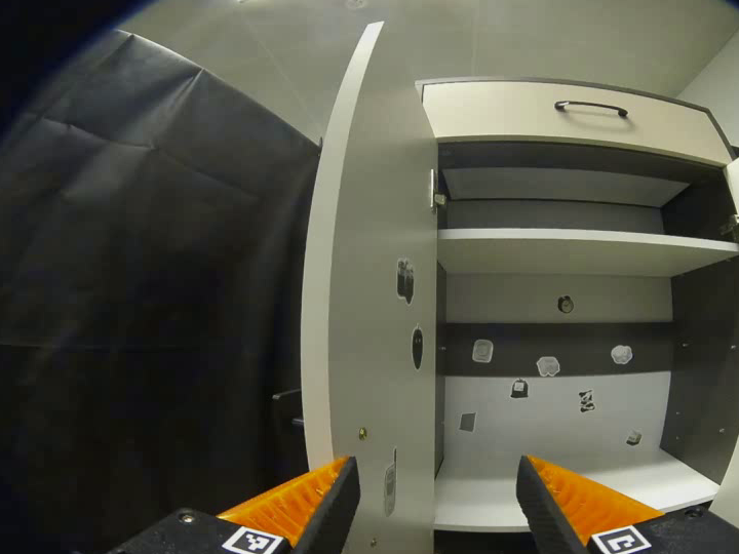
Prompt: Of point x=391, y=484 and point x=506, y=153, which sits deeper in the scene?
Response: point x=506, y=153

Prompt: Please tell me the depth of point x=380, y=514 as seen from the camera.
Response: 0.160 meters

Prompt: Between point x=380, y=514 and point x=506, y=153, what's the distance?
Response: 0.526 meters

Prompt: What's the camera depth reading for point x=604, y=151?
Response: 0.367 meters

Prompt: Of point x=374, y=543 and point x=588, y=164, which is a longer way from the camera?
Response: point x=588, y=164

